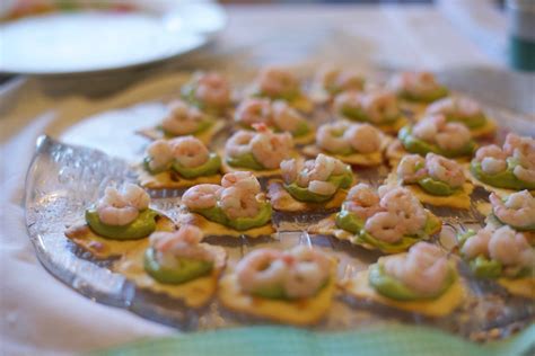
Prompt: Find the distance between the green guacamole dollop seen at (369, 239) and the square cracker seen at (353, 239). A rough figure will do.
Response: 1 cm.

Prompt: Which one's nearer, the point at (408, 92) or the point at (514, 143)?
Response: The point at (514, 143).

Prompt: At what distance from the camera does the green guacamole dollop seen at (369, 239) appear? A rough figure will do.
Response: 47 cm.

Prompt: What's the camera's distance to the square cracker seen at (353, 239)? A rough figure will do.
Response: 48 cm.

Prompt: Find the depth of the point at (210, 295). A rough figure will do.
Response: 44 cm.

